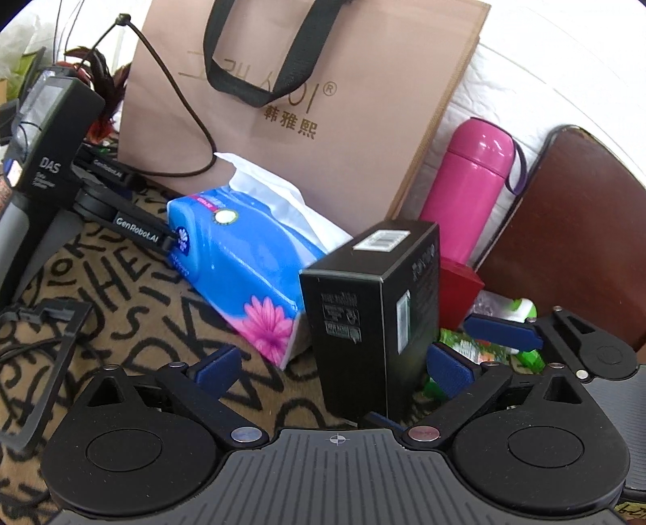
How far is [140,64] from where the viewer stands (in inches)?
8.03

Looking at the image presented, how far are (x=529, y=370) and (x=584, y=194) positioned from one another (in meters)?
0.20

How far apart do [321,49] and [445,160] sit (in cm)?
14.6

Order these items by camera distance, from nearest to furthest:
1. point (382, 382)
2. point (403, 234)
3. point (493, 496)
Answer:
point (493, 496)
point (382, 382)
point (403, 234)

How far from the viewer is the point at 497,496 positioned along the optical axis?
37mm

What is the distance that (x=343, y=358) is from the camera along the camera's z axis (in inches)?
5.78

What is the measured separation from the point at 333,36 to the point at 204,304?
0.22 m

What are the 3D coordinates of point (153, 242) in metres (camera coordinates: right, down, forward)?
(-0.126, -0.022, 0.182)

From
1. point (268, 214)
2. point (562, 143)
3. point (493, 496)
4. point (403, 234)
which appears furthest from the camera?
point (562, 143)

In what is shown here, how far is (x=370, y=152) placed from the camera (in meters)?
0.20

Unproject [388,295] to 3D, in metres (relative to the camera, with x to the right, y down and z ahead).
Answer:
(0.023, 0.009, 0.128)

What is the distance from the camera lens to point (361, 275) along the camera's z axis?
4.99 inches

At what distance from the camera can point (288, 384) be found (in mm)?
181

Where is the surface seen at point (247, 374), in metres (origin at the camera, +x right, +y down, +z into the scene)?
(-0.054, 0.063, 0.175)

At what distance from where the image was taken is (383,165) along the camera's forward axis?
8.05 inches

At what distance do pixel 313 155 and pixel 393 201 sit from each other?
0.244 feet

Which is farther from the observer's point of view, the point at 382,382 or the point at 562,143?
the point at 562,143

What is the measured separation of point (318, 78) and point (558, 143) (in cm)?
24.3

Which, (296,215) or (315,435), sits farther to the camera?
(296,215)

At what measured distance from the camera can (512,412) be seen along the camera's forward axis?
0.202ft

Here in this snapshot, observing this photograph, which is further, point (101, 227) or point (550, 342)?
point (101, 227)

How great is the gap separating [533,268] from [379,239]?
0.786ft

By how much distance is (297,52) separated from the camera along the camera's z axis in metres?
0.18
